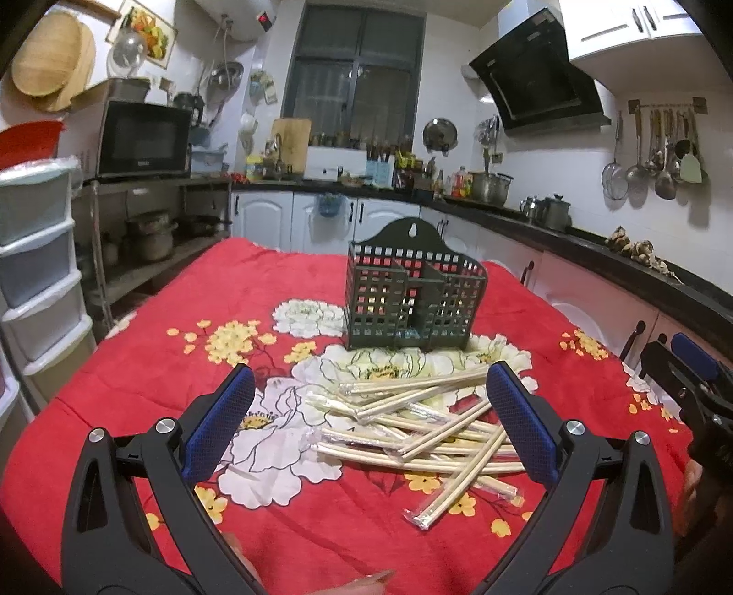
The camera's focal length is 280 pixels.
What's the distance between the surface at 356,296 and the surface at 255,159? Reply in plain English. -> Measured point to point, the surface at 356,296 and the surface at 255,159 are 2124 millimetres apart.
Less than 5000 millimetres between the lens and the surface at 255,159? -> yes
Checking: how far is the surface at 221,104 from my camera right now? Reply in plain English. -> The z-distance from the camera to the surface at 221,104 is 1547 millimetres.
Depth ordering question: the surface at 319,418 in front of the surface at 299,460 relative to the camera? -> no
Give me the range from the camera to the surface at 139,198. Reply in plain English. -> The surface at 139,198 appears at a camera distance of 1105 millimetres.
In terms of depth, which comes first from the camera: the surface at 356,296 or the surface at 363,410? Reply in plain English. -> Comparing the surface at 356,296 with the surface at 363,410, the nearer to the camera is the surface at 363,410.
